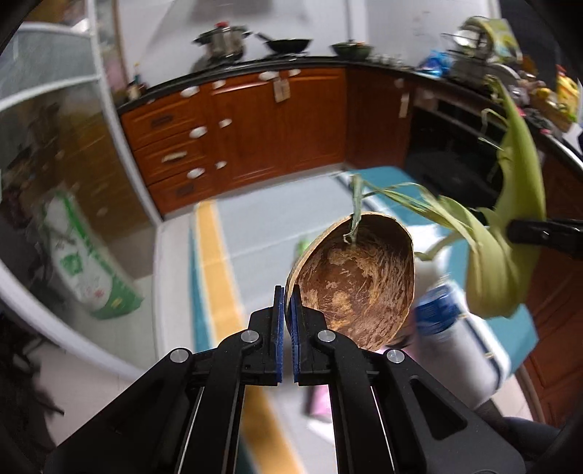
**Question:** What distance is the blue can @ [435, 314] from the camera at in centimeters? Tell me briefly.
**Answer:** Maybe 21.9cm.

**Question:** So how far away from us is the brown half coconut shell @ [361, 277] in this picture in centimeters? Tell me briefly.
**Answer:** About 15.8cm.

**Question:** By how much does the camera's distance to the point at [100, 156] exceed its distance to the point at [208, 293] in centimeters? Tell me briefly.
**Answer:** The gap is 38.6cm.

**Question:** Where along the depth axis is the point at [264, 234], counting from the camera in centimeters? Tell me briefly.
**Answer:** It's about 42.6cm away.

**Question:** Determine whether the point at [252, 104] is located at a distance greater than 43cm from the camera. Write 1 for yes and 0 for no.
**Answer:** 1

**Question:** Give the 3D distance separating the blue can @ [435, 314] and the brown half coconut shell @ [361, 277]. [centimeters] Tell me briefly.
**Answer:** About 15.8cm apart.

